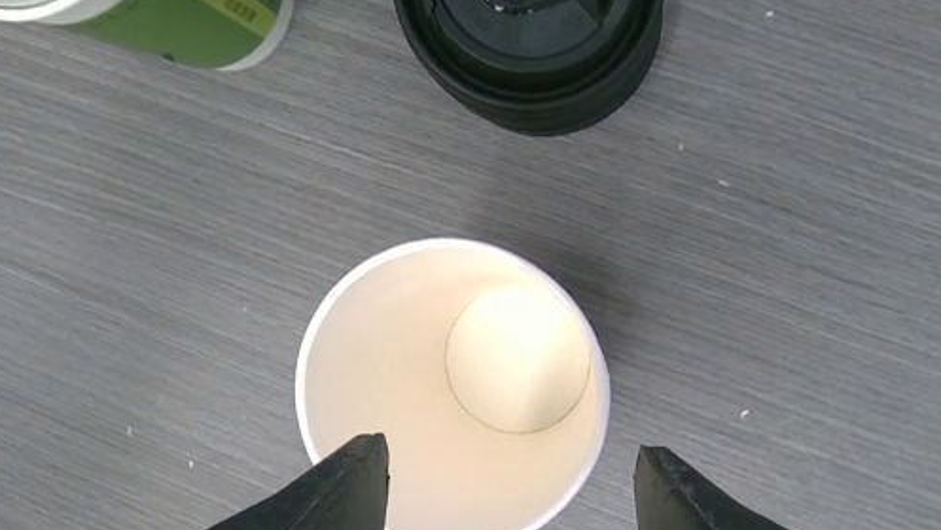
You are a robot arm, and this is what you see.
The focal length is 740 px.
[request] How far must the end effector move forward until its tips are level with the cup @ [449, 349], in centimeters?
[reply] around 12.4 centimeters
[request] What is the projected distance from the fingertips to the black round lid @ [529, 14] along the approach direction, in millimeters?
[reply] around 149 millimeters
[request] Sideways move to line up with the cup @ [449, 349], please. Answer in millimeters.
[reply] left by 28 millimeters
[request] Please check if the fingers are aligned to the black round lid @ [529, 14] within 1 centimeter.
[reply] no
